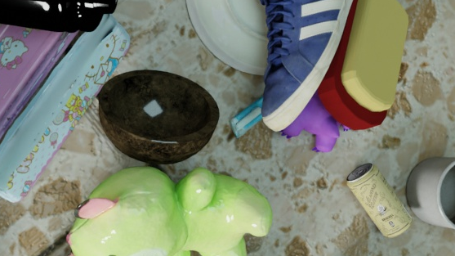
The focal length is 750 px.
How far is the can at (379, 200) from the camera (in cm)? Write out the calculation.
Edges: (355, 167), (403, 233)
True size ~ 9.1 cm
Size in pixels = sqrt((403 - 355)**2 + (233 - 167)**2) = 82 px
Distance = focal length * true size / size in pixels = 750 * 9.1 / 82 = 83.2 cm
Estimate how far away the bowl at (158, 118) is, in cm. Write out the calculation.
Edges: (98, 115), (219, 115)
True size ~ 12.3 cm
Size in pixels = 219 - 98 = 121 px
Distance = focal length * true size / size in pixels = 750 * 12.3 / 121 = 76.2 cm
